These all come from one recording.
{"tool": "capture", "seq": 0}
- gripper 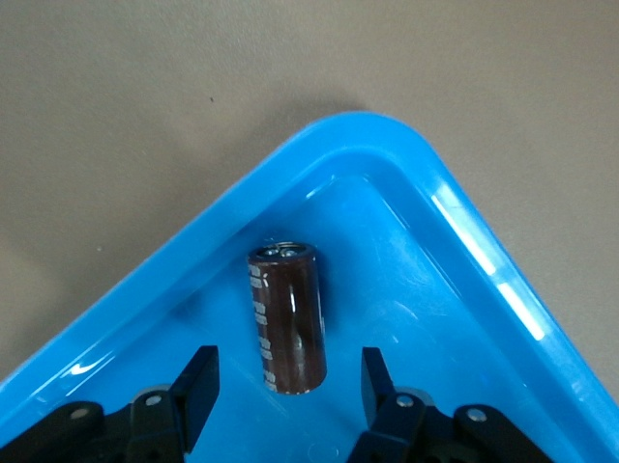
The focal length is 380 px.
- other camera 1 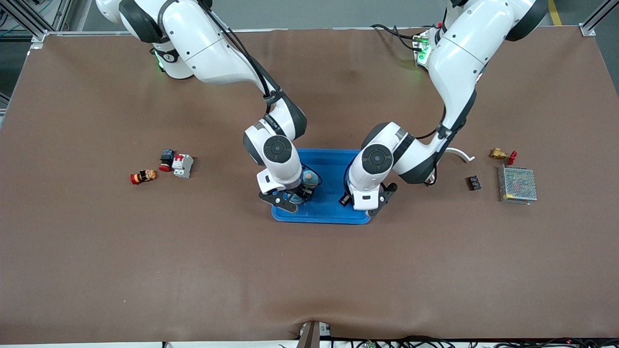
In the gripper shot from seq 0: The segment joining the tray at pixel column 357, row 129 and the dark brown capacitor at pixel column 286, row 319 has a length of 3.1 inches.
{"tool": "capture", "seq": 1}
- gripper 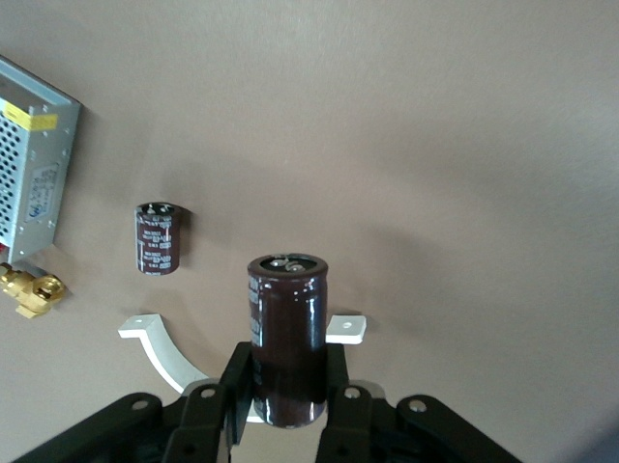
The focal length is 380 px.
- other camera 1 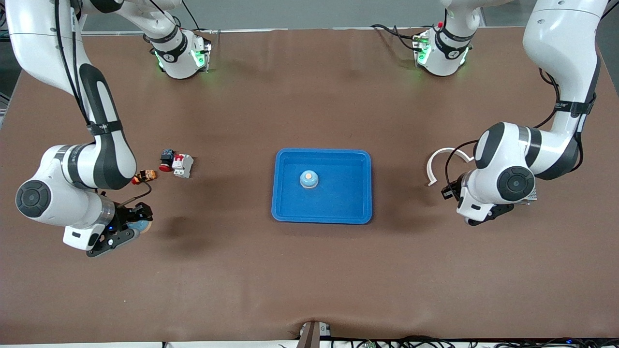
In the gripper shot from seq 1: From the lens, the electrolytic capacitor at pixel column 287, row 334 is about 5.3 inches away.
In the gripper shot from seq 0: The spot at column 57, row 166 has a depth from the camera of 6.7 inches.
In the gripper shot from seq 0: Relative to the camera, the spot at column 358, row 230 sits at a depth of 6.8 inches.
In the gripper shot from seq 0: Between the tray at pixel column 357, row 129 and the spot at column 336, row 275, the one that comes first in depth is the tray at pixel column 357, row 129.
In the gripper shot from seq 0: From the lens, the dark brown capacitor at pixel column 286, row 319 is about 6.0 inches away.
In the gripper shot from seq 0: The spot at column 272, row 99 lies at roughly 6.4 inches from the camera.
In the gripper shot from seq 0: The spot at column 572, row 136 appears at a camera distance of 6.4 inches.
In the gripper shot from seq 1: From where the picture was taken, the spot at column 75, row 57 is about 9.8 inches away.
